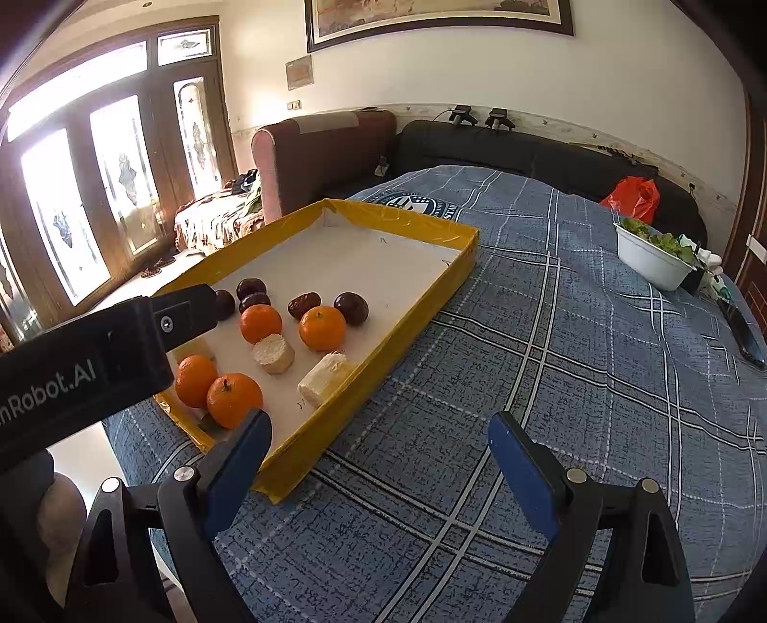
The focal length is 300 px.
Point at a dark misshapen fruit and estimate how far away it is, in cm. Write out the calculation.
Position in the image: (350, 304)
Endpoints: (341, 293), (364, 321)
Span in pixels = √((364 − 341)² + (321 − 293)²) = 36 px
Physical span ≈ 2.8 cm
Distance = focal length × physical span / span in pixels = 300 × 2.8 / 36 = 23.3 cm
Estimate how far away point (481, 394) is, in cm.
19.1
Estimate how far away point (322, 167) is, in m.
1.306
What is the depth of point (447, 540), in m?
0.120
